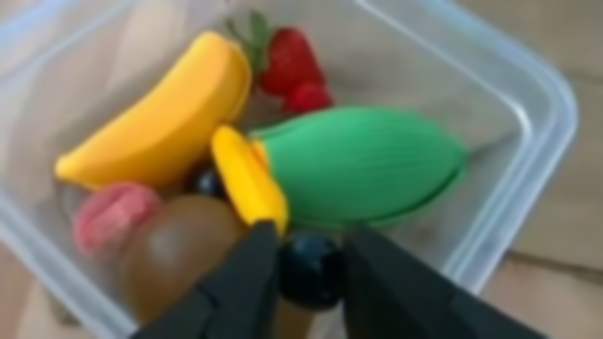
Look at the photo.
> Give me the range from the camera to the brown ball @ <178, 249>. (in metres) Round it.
about 0.16 metres
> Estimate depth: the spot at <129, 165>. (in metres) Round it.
about 0.19 metres
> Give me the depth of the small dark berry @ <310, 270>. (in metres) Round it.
about 0.10 metres
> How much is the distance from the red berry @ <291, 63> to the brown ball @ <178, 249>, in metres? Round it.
about 0.10 metres
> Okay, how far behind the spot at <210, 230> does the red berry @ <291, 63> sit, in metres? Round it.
about 0.06 metres
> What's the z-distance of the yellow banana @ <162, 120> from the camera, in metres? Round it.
about 0.20 metres
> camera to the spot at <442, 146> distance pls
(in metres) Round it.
about 0.20 metres
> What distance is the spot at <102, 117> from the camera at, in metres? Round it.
about 0.23 metres
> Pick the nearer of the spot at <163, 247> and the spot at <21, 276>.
the spot at <163, 247>
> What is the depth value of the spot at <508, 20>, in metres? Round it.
about 0.31 metres
